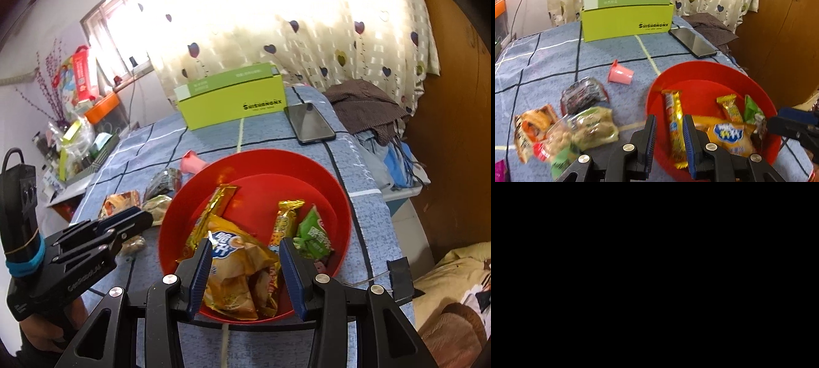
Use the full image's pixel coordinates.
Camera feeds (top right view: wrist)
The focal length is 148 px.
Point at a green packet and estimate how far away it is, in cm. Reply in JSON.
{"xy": [753, 112], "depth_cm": 20.3}
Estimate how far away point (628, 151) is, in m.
0.07
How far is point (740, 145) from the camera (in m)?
0.14
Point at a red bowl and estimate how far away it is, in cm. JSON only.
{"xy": [708, 69], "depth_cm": 28.0}
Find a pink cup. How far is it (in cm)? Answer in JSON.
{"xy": [621, 75], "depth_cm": 25.4}
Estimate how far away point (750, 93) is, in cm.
25.9
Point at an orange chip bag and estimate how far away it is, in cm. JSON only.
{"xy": [729, 134], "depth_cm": 15.7}
